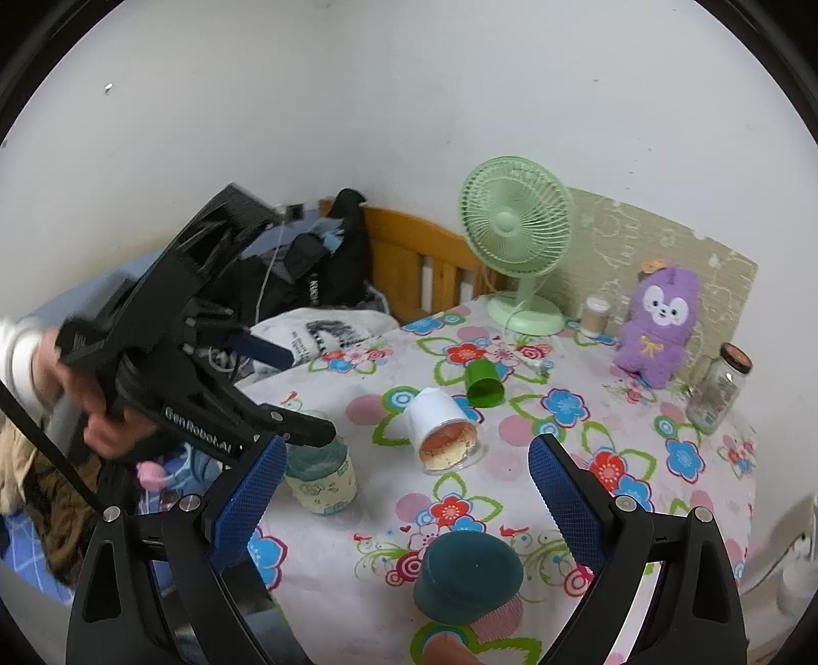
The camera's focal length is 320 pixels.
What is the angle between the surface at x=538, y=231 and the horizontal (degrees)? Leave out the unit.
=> 85
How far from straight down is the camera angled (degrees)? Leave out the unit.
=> 59
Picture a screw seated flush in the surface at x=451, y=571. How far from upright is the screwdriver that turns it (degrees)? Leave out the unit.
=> 3
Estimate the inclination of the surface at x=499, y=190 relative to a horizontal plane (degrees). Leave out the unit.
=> 80
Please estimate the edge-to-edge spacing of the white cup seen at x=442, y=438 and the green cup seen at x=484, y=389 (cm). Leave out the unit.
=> 5.4
